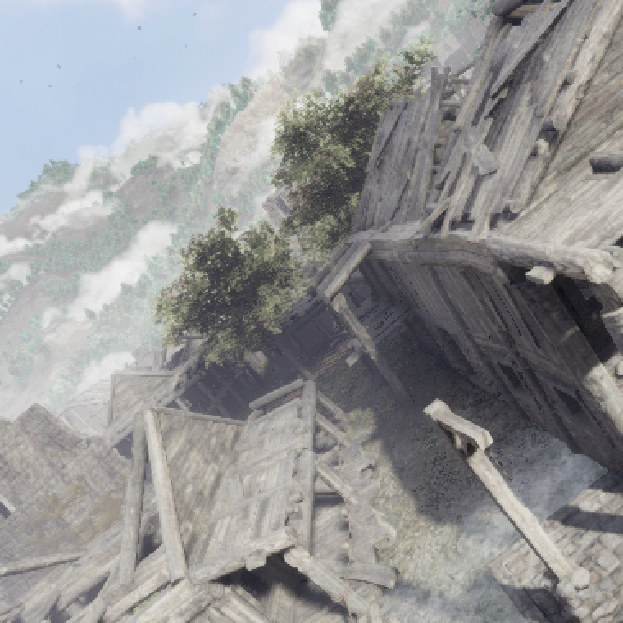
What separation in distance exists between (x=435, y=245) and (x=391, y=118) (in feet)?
35.2

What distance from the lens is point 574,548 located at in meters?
10.0

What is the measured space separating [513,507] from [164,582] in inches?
405

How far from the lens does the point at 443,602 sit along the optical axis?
1260 cm

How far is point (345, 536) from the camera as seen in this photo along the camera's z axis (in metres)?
14.2

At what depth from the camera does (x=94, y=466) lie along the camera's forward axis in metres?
30.4

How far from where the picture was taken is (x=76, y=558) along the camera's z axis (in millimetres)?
20340

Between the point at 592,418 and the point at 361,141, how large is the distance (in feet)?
65.0

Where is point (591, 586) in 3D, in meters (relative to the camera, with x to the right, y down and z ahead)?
(4.40, 4.35, 7.97)

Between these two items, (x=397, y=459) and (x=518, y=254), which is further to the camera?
(x=397, y=459)

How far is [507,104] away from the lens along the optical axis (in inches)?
432

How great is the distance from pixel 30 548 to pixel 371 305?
23220mm

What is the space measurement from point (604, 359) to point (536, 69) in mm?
5516

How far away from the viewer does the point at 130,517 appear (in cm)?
1400

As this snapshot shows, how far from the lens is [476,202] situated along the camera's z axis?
10555mm

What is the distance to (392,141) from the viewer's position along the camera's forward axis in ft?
67.7

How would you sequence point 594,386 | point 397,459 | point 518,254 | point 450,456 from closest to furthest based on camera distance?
1. point 518,254
2. point 594,386
3. point 450,456
4. point 397,459

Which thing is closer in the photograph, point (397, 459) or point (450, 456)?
point (450, 456)

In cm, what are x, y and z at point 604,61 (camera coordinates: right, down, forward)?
(489, -412, 936)

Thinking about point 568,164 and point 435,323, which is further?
point 435,323

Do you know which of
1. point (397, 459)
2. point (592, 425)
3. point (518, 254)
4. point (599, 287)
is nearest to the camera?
point (599, 287)

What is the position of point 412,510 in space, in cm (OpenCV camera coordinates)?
(314, 627, 1591)

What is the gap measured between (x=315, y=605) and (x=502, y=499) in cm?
698
